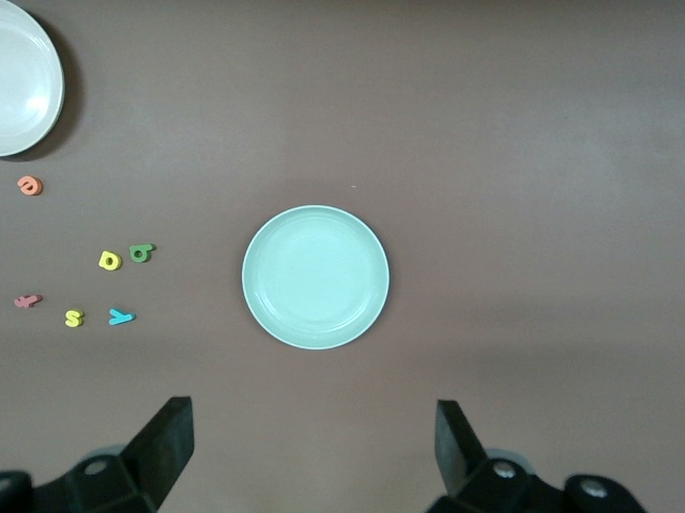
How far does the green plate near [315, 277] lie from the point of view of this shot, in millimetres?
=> Somewhere near 579 millimetres.
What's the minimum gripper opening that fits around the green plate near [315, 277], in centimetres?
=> The green plate near [315, 277]: about 20.0 centimetres.
